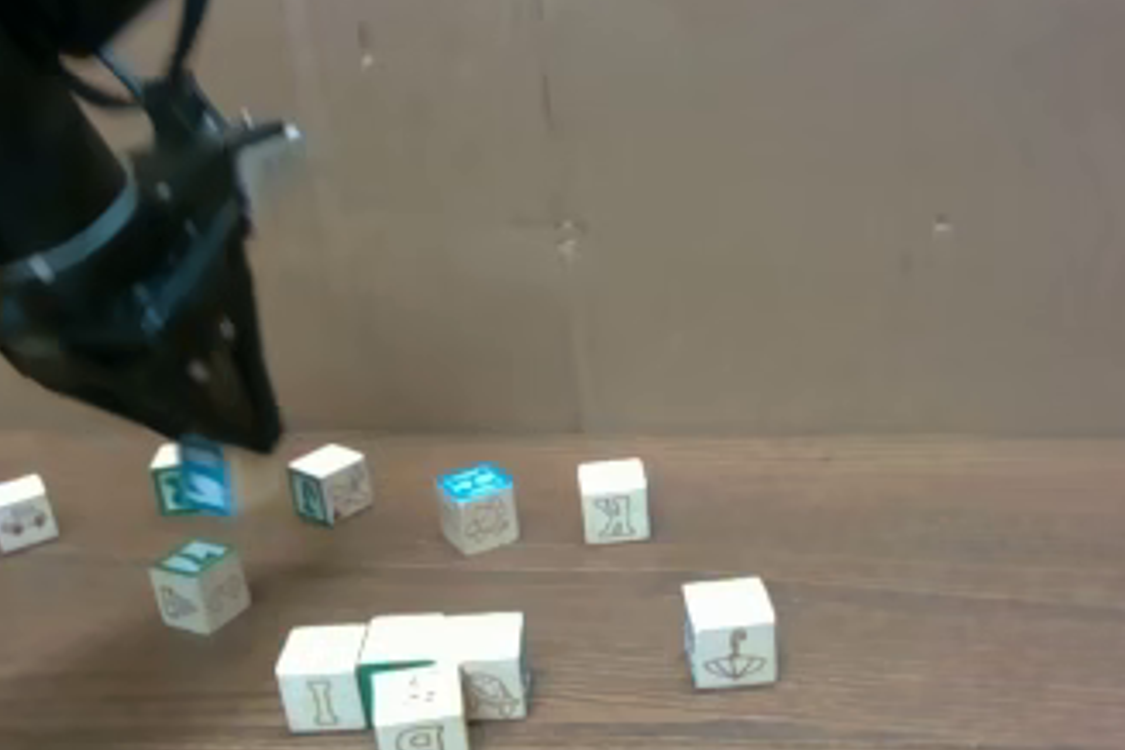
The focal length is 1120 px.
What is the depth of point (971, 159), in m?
0.537
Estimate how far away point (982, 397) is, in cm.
58.0
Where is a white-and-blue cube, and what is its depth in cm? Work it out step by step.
Pixel: (479, 521)
Edge pixels: (472, 466), (483, 548)
Apparent size = √((483 − 472)² + (548 − 466)²) = 83 px
True size ≈ 4.0 cm
Depth = focal length × true size / apparent size = 1120 × 4.0 / 83 = 54.0 cm
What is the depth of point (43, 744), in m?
0.437
